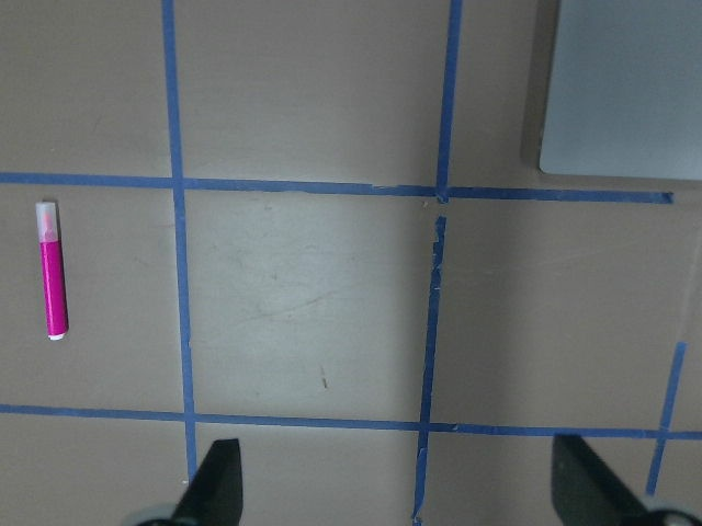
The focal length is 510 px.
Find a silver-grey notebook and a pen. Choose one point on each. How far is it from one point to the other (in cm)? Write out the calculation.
Silver-grey notebook: pixel (625, 89), depth: about 42.0 cm
Pen: pixel (51, 271), depth: about 47.0 cm
Offset across the image: about 52.9 cm
Depth offset = 47.0 - 42.0 = 5.0 cm
Distance = sqrt(offset across the image^2 + depth offset^2) = sqrt(52.9^2 + 5.0^2) = 53.1 cm
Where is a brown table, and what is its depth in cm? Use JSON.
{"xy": [308, 297], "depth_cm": 47.9}
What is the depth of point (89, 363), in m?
0.502
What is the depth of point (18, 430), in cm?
52.2
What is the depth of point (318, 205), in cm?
45.8
